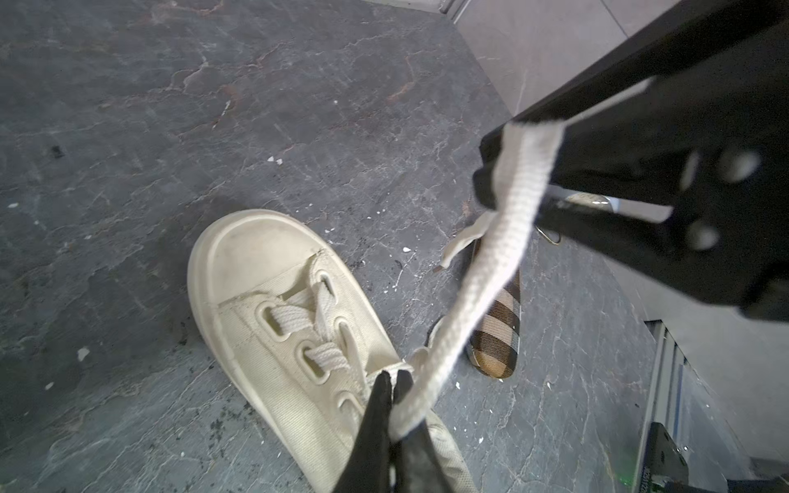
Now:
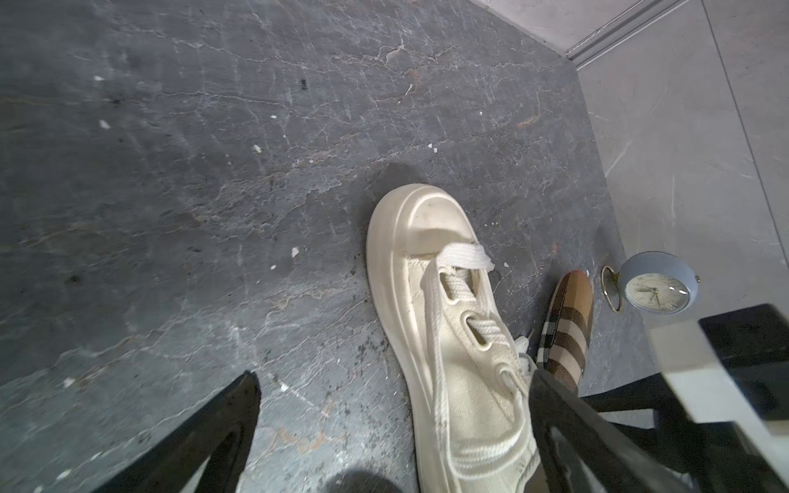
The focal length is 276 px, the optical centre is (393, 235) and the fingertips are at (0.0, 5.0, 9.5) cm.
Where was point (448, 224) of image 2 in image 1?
[264, 249]
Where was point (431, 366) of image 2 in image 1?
[275, 421]
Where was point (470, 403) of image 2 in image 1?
[321, 451]
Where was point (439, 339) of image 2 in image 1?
[273, 388]
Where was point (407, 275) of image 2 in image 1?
[220, 328]
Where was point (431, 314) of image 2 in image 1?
[255, 367]
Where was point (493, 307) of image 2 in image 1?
[356, 315]
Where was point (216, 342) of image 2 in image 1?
out of view
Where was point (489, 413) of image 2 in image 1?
[338, 457]
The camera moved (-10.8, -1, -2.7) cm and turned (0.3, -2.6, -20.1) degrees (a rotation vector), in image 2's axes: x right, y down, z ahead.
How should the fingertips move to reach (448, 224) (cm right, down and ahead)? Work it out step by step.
Match in image 1: (264, 249)
Lens distortion: small
Without the rotation = (264, 249) rotated by (-0.3, 2.6, 20.1) degrees = (281, 208)
Parallax in x = 281 - 448 = -167 px
Pixels from centre = 281 - 393 = -112 px
Depth = (focal length * move right - pixels from centre * move ahead) / parallax = (276 * (-10.8) - (-112) * (-2.7)) / (-167) = (-2980.8 - 302.4) / (-167) = -3283.2 / (-167) = 19.7 cm
Right of the camera = (x - centre x) * depth / focal length = (448 - 393) * 19.7 / 276 = 3.9 cm
Down from the camera = (y - centre y) * depth / focal length = (224 - 235) * 19.7 / 276 = -0.8 cm
Offset = (right, down, depth) - fingertips = (3.9, -0.8, 19.7) - (0.0, 5.0, 9.5) = (3.9, -5.8, 10.2) cm
Is that point where the fingertips would close? no
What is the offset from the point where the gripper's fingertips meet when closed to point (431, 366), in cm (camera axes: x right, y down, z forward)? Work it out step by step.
Match in image 1: (275, 421)
Lens distortion: small
Without the rotation = (275, 421) rotated by (-0.3, 2.6, 20.1) degrees = (234, 370)
Parallax in x = 234 - 431 = -197 px
Pixels from centre = 234 - 393 = -159 px
Depth = (focal length * move right - pixels from centre * move ahead) / parallax = (276 * (-10.8) - (-159) * (-2.7)) / (-197) = (-2980.8 - 429.3) / (-197) = -3410.1 / (-197) = 17.3 cm
Right of the camera ~ 2.4 cm
Down from the camera ~ 7.7 cm
Offset = (right, down, depth) - fingertips = (2.4, 7.7, 17.3) - (0.0, 5.0, 9.5) = (2.4, 2.7, 7.8) cm
Is that point where the fingertips would close? no
